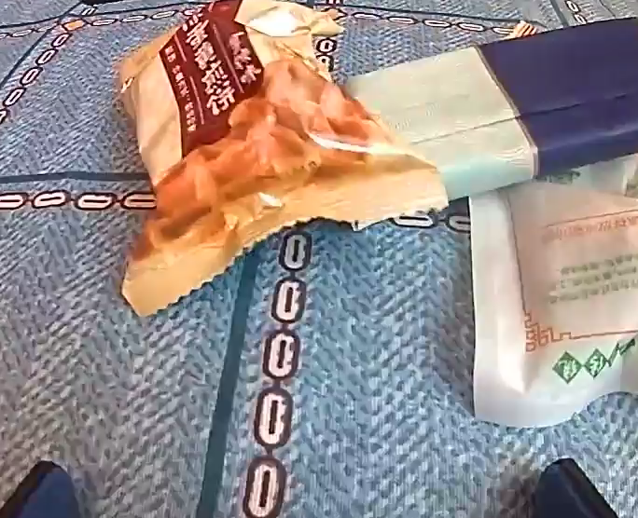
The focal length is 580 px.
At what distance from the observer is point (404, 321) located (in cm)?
13.7

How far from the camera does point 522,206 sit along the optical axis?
14.7 cm

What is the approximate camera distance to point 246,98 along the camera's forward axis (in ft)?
0.404

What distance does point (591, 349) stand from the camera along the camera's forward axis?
0.371 feet

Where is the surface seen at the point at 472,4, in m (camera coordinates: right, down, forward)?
(0.076, -0.128, 0.258)

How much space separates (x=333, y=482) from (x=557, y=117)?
111mm

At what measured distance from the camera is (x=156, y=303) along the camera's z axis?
0.135 meters

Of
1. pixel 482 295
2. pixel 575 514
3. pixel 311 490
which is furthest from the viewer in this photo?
pixel 482 295

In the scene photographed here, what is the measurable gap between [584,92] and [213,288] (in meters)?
0.117

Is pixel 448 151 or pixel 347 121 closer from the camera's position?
pixel 347 121

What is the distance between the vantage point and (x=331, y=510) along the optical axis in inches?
4.18

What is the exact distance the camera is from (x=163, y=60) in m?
0.148

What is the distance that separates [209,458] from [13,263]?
8.5 cm

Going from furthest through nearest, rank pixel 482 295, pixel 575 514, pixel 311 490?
pixel 482 295 → pixel 311 490 → pixel 575 514

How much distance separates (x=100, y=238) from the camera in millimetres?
155

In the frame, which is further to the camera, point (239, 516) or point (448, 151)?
point (448, 151)

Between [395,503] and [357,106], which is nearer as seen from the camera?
[395,503]

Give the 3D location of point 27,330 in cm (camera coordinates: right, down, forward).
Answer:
(-7.5, 1.7, 13.4)

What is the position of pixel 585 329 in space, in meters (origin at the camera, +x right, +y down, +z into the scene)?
(0.058, 0.014, 0.115)

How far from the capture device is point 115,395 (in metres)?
0.123

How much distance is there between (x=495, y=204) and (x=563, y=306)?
0.133 ft

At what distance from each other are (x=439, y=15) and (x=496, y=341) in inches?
7.26

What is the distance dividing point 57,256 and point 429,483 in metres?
0.115
